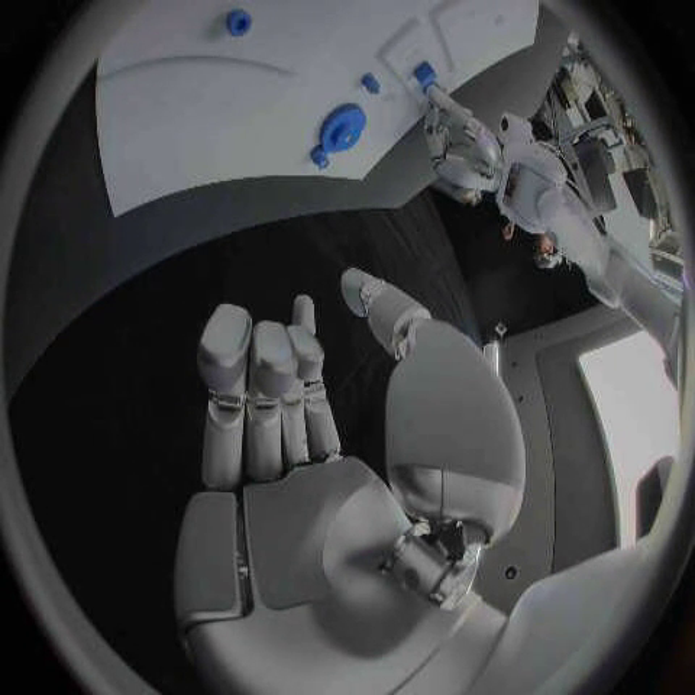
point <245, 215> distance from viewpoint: 240 millimeters
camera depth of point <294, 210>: 323 millimeters
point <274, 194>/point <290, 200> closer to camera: point <274, 194>
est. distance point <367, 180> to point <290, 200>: 190 millimeters
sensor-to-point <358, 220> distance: 1019 millimeters
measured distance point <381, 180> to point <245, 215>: 332 millimeters
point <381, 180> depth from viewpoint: 401 millimeters
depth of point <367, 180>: 366 millimeters
